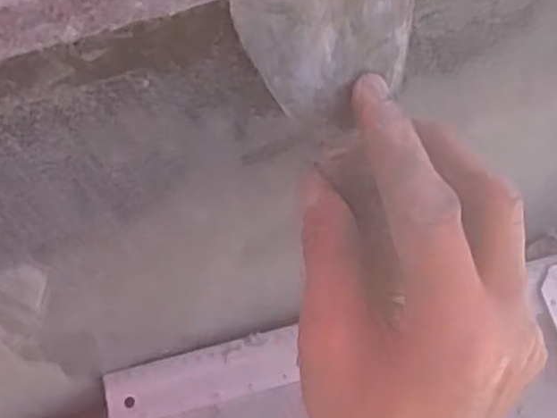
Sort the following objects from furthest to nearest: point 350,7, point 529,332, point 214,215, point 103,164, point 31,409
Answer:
point 31,409 → point 214,215 → point 103,164 → point 529,332 → point 350,7

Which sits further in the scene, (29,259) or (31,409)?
(31,409)

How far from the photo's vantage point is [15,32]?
22.5 cm

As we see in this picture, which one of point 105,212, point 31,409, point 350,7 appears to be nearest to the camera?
point 350,7

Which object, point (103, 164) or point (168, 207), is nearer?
point (103, 164)

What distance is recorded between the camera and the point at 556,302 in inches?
20.12

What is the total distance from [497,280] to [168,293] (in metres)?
0.227

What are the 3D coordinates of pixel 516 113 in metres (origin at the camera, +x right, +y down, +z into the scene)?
(0.127, -0.051, 0.368)

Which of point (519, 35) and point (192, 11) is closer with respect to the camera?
point (192, 11)

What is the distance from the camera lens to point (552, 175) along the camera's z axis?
470 millimetres

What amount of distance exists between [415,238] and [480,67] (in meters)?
0.127

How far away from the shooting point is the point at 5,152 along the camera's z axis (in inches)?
10.07

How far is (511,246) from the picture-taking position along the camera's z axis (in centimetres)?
24.2

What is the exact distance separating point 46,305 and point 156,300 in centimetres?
6.7

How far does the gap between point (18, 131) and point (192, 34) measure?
0.071 metres

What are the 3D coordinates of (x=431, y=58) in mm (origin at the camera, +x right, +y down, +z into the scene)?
(67, -66, 302)

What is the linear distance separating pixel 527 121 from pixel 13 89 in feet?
0.880

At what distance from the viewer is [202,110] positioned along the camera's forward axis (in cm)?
27.7

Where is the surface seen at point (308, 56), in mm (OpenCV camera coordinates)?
(10, -51, 231)

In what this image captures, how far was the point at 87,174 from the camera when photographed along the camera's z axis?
28.5 cm

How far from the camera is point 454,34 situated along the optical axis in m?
0.291

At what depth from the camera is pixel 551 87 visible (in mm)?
358

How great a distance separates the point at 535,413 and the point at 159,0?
1.319ft
